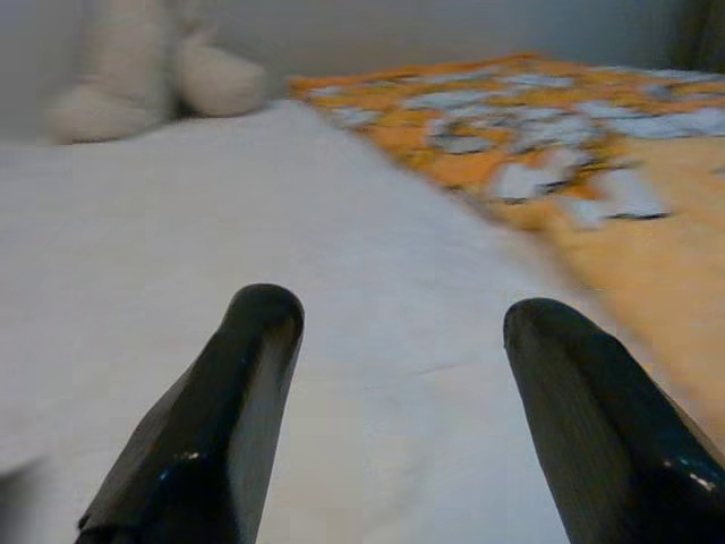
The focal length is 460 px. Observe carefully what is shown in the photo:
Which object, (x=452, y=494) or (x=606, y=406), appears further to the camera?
(x=452, y=494)

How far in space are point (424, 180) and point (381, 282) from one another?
0.251 metres

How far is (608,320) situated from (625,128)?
48.7 cm

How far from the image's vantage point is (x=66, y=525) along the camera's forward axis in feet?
0.799

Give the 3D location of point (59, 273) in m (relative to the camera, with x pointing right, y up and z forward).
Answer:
(-0.326, -0.003, 0.486)

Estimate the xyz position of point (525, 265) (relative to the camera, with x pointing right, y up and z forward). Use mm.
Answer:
(149, 5, 430)

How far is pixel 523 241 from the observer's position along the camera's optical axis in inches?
18.34

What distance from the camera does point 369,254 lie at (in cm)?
46.9

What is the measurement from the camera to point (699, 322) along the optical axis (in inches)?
12.63

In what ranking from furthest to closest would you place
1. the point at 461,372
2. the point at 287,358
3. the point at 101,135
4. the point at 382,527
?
1. the point at 101,135
2. the point at 461,372
3. the point at 382,527
4. the point at 287,358

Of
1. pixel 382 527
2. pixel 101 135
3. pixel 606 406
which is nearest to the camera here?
pixel 606 406

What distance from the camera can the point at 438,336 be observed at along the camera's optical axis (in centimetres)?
35.3

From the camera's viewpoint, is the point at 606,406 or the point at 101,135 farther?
the point at 101,135

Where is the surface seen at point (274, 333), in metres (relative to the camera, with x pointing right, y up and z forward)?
(-0.017, -0.012, 0.086)

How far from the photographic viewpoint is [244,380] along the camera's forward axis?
6.8cm

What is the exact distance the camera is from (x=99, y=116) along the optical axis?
3.117 ft

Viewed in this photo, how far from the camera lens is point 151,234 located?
1.822ft

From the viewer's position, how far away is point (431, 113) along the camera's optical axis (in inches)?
34.69

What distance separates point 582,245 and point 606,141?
34.2cm

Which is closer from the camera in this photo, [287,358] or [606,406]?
[606,406]

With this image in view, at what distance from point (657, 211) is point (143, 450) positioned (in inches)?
18.49

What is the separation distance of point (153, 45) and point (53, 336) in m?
0.806

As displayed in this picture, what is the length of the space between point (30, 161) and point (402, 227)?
31.17 inches
